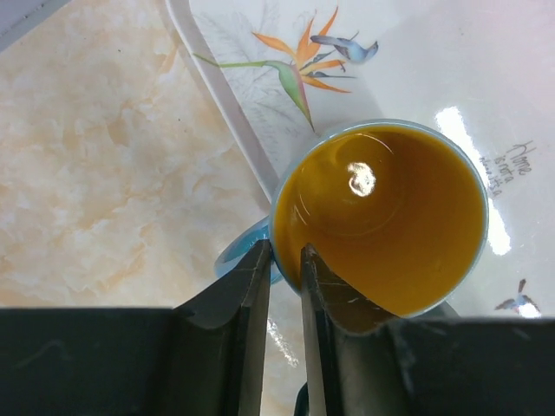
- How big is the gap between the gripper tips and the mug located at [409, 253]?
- Distance is 7 cm.
